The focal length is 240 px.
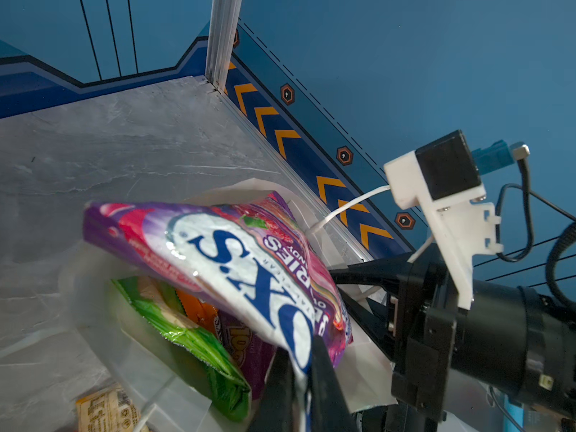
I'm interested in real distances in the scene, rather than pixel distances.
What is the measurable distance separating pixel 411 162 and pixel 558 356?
0.117 m

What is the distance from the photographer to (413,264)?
0.167m

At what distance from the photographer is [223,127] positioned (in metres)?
0.594

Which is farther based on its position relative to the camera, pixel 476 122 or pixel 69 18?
pixel 69 18

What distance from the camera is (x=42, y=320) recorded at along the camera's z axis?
0.336 m

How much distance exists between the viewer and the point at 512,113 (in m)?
0.335

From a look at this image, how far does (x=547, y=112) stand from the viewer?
0.311m

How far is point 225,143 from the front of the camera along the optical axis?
57.5cm

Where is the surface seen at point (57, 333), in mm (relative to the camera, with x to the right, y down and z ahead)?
(-298, 143, 336)

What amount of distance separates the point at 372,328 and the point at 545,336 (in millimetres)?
97

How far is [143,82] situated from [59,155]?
0.784 feet

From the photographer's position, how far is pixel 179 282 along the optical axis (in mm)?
70

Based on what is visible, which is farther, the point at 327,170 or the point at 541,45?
the point at 327,170

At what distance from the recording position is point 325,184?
2.107ft

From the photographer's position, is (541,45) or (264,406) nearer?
(264,406)

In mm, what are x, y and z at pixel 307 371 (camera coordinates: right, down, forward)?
(6, 45, 76)

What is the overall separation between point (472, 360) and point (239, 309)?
0.147 metres
